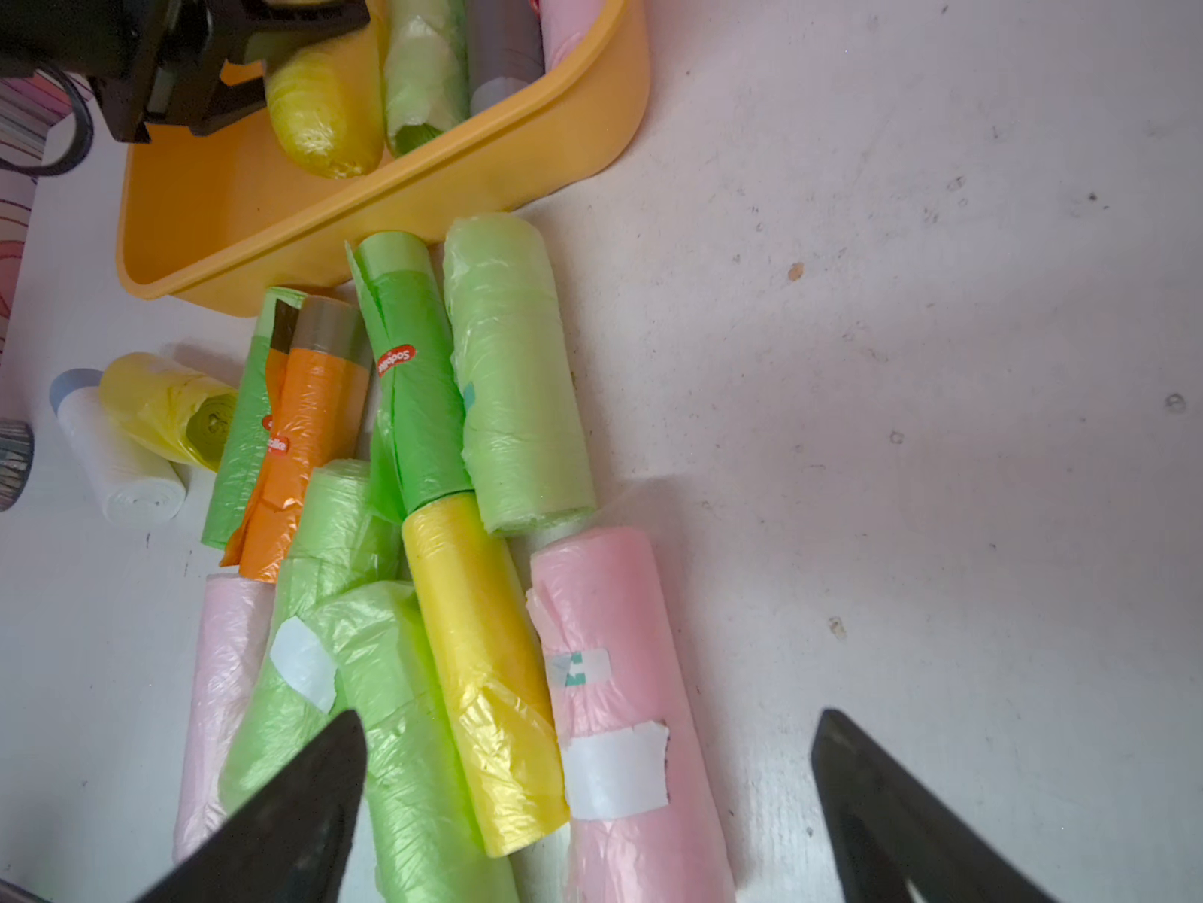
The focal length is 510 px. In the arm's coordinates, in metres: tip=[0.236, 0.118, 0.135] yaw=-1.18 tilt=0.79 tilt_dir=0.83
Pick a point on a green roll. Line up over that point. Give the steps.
Green roll: pixel (421, 77)
Where the gripper would land: (711, 656)
Error right in the picture ≈ -0.122 m
Error up in the picture ≈ 0.259 m
Picture right, in the arm's axes = (cos(yaw), sin(yaw)) = (cos(-1.18), sin(-1.18)) = (0.381, -0.925)
Picture up, in the arm's axes = (-sin(yaw), cos(yaw)) = (0.925, 0.381)
Move = error right × picture right + error up × picture up = -0.122 × (0.381, -0.925) + 0.259 × (0.925, 0.381) = (0.193, 0.212) m
Target = tip + move = (0.236, 0.118) + (0.193, 0.212) = (0.429, 0.330) m
Length of the move = √(0.193² + 0.212²) = 0.287 m
Lined up to begin with (within 0.02 m)? 0.287 ≥ 0.02, so no
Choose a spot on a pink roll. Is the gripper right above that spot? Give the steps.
Pink roll: pixel (616, 664)
Where the gripper would land: (711, 656)
Error right in the picture ≈ -0.026 m
Error up in the picture ≈ 0.000 m
Picture right, in the arm's axes = (cos(yaw), sin(yaw)) = (cos(-1.18), sin(-1.18)) = (0.381, -0.925)
Picture up, in the arm's axes = (-sin(yaw), cos(yaw)) = (0.925, 0.381)
Move = error right × picture right + error up × picture up = -0.026 × (0.381, -0.925) + 0.000 × (0.925, 0.381) = (-0.010, 0.024) m
Target = tip + move = (0.236, 0.118) + (-0.010, 0.024) = (0.226, 0.142) m
Length of the move = √((-0.010)² + 0.024²) = 0.026 m
Lined up (within 0.02 m)? 0.026 ≥ 0.02, so no
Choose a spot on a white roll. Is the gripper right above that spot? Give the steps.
White roll: pixel (116, 461)
Where the gripper would land: (711, 656)
Error right in the picture ≈ -0.394 m
Error up in the picture ≈ 0.099 m
Picture right, in the arm's axes = (cos(yaw), sin(yaw)) = (cos(-1.18), sin(-1.18)) = (0.381, -0.925)
Picture up, in the arm's axes = (-sin(yaw), cos(yaw)) = (0.925, 0.381)
Move = error right × picture right + error up × picture up = -0.394 × (0.381, -0.925) + 0.099 × (0.925, 0.381) = (-0.059, 0.402) m
Target = tip + move = (0.236, 0.118) + (-0.059, 0.402) = (0.177, 0.520) m
Length of the move = √((-0.059)² + 0.402²) = 0.406 m
Lined up (within 0.02 m)? 0.406 ≥ 0.02, so no
